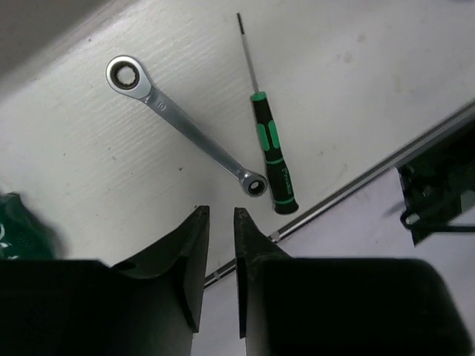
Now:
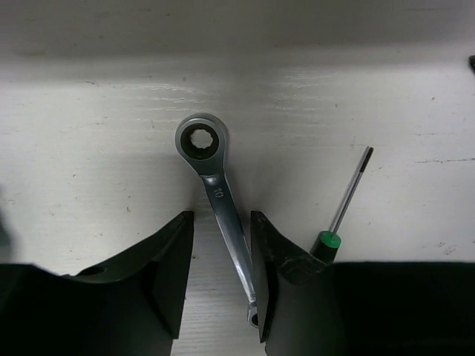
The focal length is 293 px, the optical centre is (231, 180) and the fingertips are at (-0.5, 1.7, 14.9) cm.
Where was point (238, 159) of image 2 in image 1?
[159, 74]
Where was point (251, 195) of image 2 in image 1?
[185, 95]
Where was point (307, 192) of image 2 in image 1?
[220, 71]
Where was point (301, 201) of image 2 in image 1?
[221, 80]
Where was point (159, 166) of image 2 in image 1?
[114, 113]
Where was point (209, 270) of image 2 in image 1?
[195, 171]
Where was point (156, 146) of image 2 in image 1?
[102, 99]
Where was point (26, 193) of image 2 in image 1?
[42, 188]
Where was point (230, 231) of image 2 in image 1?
[192, 133]
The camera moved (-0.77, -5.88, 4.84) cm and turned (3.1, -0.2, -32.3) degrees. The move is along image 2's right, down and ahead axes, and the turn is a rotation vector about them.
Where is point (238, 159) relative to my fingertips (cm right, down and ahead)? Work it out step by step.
Same point in image 1: (159, 74)
Lens distortion: small
With the camera's turn undone = (159, 74) rotated by (-3.1, 0.2, 32.3) degrees = (224, 70)
Disparity in y = 70 - 159 = -89 px
Pixels from centre = 70 - 180 = -110 px
Depth = (focal length × move down - pixels from centre × move ahead) / disparity = (293 × (-5.88) - (-110) × 4.84) / (-89) = (-1722.84 - (-532.4)) / (-89) = -1190.44 / (-89) = 13.4 cm
Right of the camera = (x - centre x) × depth / focal length = (238 - 231) × 13.4 / 293 = 0.3 cm
Down from the camera = (y - centre y) × depth / focal length = (159 - 180) × 13.4 / 293 = -1.0 cm
From the fingertips = (right, down, depth) - fingertips = (0.3, -1.0, 13.4) - (-0.5, 1.7, 14.9) = (0.8, -2.7, -1.5) cm
Is that point where the fingertips would close? no
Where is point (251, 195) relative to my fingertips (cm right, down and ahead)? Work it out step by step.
Same point in image 1: (185, 95)
Lens distortion: small
With the camera's turn undone = (185, 95) rotated by (-3.1, 0.2, 32.3) degrees = (234, 100)
Disparity in y = 100 - 195 = -95 px
Pixels from centre = 100 - 180 = -80 px
Depth = (focal length × move down - pixels from centre × move ahead) / disparity = (293 × (-5.88) - (-80) × 4.84) / (-95) = (-1722.84 - (-387.2)) / (-95) = -1335.64 / (-95) = 14.1 cm
Right of the camera = (x - centre x) × depth / focal length = (251 - 231) × 14.1 / 293 = 1.0 cm
Down from the camera = (y - centre y) × depth / focal length = (195 - 180) × 14.1 / 293 = 0.7 cm
From the fingertips = (right, down, depth) - fingertips = (1.0, 0.7, 14.1) - (-0.5, 1.7, 14.9) = (1.5, -1.0, -0.8) cm
Is that point where the fingertips would close? maybe
